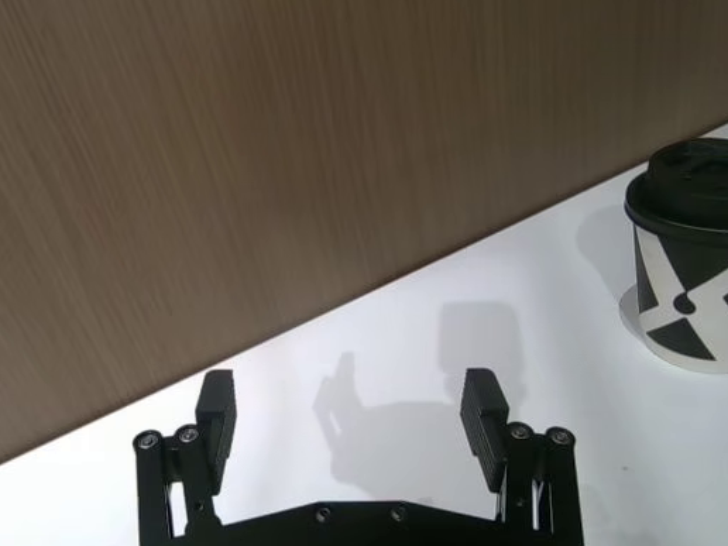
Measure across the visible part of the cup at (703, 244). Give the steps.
Actual size ≈ 12.3 cm
Edge pixels: (703, 138), (703, 371)
Apparent size = 371 − 138 = 233 px
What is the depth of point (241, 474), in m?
0.29
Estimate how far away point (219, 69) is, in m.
0.33
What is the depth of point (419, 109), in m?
0.40
